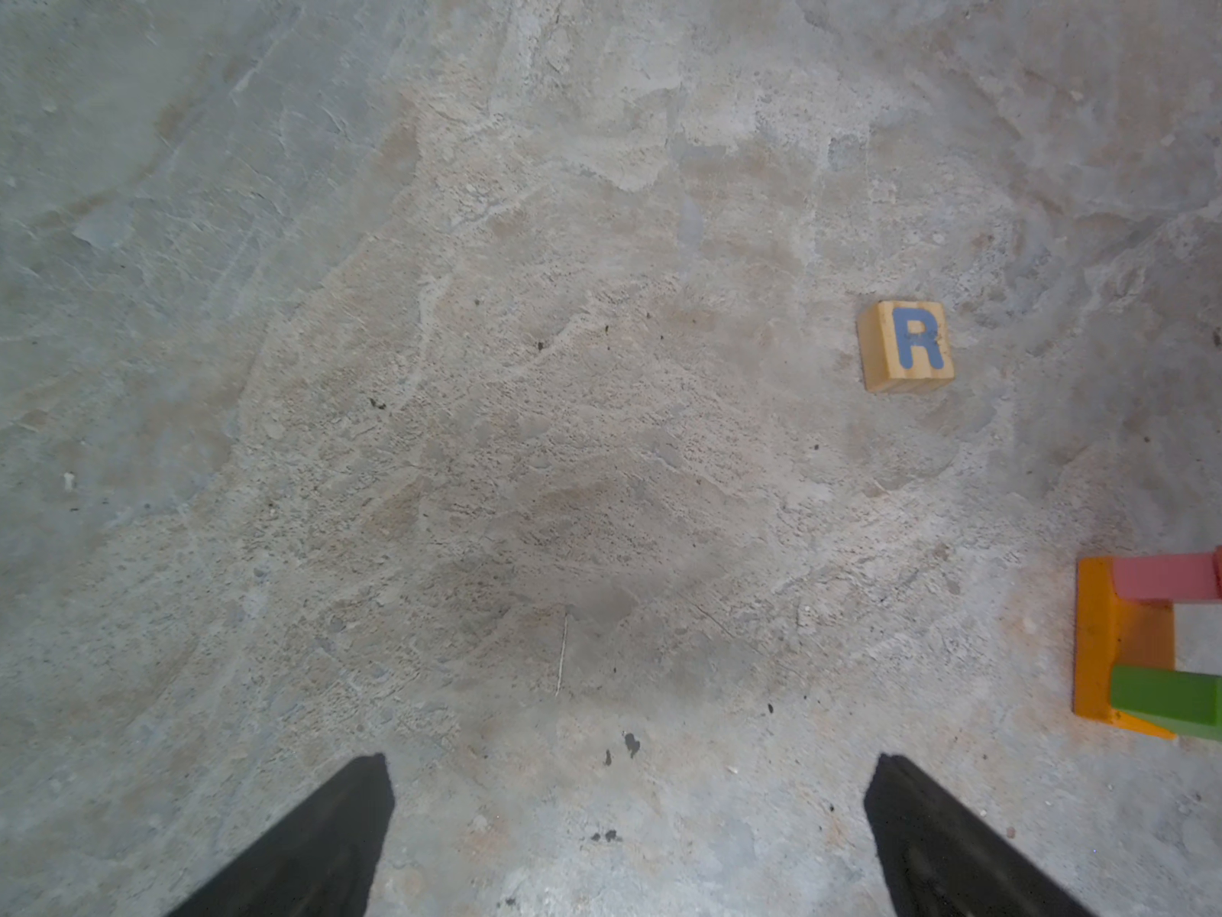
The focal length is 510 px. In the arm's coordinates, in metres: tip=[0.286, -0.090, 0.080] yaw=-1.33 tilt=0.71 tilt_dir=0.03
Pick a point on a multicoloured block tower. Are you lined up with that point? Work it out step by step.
Multicoloured block tower: at (1111, 635)
Spot straight below the gripper: (584, 709)
Gap right in the picture ≈ 0.194 m
Gap up in the picture ≈ 0.020 m
Picture right, in the arm's axes = (cos(yaw), sin(yaw)) = (cos(-1.33), sin(-1.33)) = (0.238, -0.971)
Picture up, in the arm's axes = (-sin(yaw), cos(yaw)) = (0.971, 0.238)
Move = gap right · picture right + gap up · picture up = 0.194 · (0.238, -0.971) + 0.020 · (0.971, 0.238) = (0.066, -0.184) m
New position = tip + move = (0.286, -0.090) + (0.066, -0.184) = (0.352, -0.274) m
Length of the move = √(0.066² + (-0.184)²) = 0.195 m
Lined up (within 0.02 m)? 0.195 ≥ 0.02, so no
